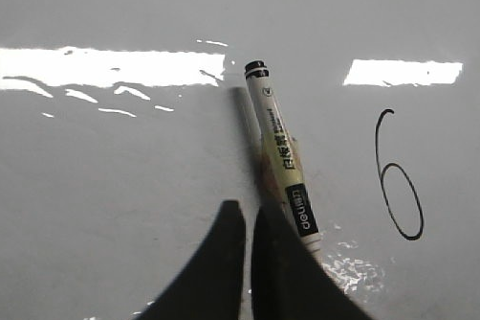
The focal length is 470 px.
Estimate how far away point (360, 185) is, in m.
0.32
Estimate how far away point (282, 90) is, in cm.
32.0
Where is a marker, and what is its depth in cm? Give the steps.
Pixel: (277, 145)
Endpoints: (271, 164), (295, 156)
Size in pixels = √((295 − 271)² + (164 − 156)²) = 25 px
Actual size ≈ 1.5 cm
Distance from the camera = focal length × actual size / size in pixels = 470 × 1.5 / 25 = 28.2 cm
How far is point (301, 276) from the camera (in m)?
0.08
